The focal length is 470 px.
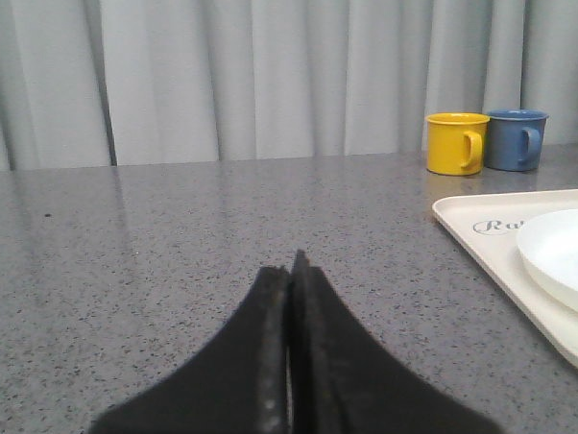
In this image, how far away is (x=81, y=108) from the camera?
67.7cm

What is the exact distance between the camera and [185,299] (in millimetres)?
332

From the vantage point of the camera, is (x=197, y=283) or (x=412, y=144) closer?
(x=197, y=283)

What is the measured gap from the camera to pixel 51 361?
275 mm

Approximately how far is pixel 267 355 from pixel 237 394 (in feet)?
0.039

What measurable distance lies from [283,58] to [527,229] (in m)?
0.425

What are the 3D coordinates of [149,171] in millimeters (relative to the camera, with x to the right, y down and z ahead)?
(-200, -66, 675)

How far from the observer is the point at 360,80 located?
2.272 feet

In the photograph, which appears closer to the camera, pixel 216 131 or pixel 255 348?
pixel 255 348

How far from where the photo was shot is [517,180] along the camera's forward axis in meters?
0.562

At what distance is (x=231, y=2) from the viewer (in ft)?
2.127

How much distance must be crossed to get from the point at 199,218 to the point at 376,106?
36.1cm

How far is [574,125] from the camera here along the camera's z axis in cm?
73.4

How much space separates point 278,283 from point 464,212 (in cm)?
38.9

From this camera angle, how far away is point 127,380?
25.6 centimetres

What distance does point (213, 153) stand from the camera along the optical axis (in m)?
0.708

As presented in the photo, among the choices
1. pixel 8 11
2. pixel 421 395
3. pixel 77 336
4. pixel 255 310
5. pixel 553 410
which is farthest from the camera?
pixel 8 11

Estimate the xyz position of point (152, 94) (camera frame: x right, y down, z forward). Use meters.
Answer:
(-0.197, -0.176, 0.673)

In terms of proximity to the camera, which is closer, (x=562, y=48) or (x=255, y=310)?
(x=255, y=310)

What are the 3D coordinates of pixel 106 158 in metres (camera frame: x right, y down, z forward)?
(-0.274, -0.087, 0.707)

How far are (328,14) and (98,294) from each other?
20.02 inches

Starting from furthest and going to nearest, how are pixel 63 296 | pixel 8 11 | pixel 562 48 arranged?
pixel 562 48 > pixel 8 11 > pixel 63 296

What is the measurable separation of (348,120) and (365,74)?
72 millimetres
